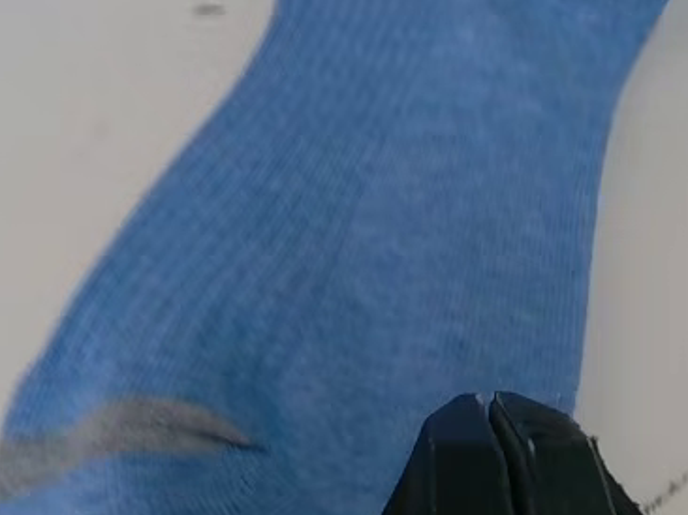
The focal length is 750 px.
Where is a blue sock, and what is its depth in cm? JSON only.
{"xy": [359, 250], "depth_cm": 12.1}
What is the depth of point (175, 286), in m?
0.116
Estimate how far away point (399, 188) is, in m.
0.128
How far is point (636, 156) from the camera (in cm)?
15.4
